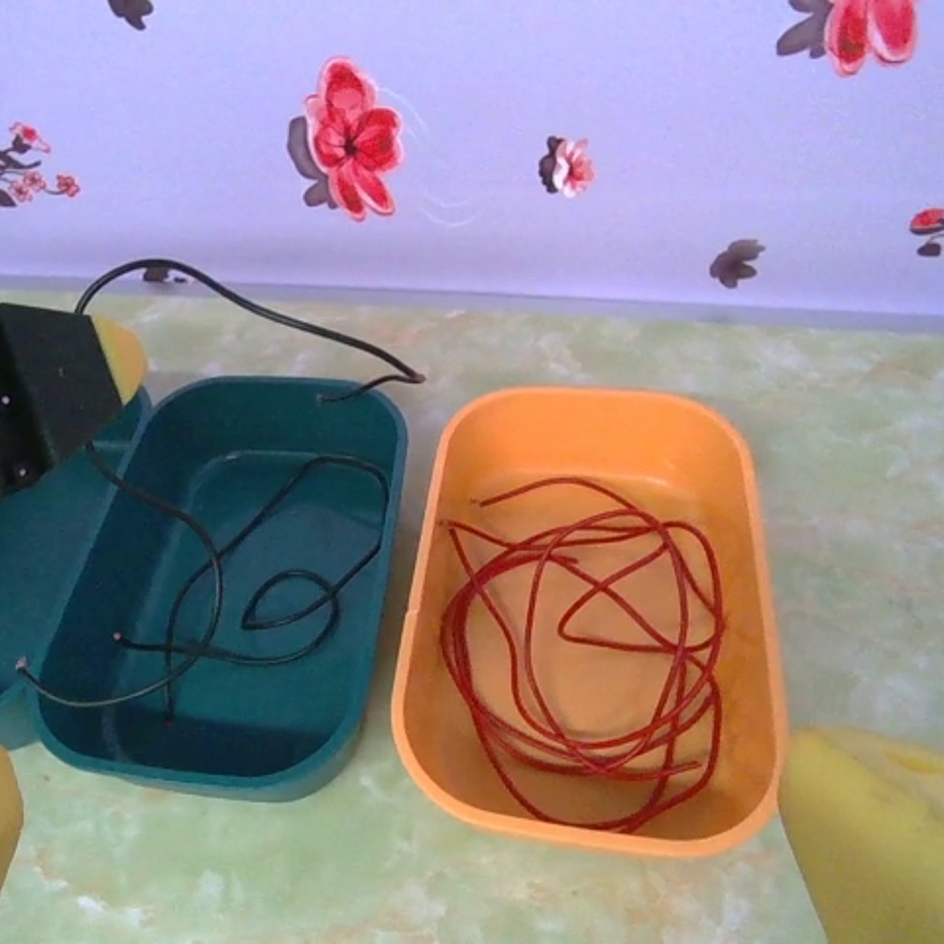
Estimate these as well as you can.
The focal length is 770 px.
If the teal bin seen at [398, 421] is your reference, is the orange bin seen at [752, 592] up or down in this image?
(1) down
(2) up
(1)
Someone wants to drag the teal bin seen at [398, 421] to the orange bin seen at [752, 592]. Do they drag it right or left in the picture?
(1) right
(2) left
(1)
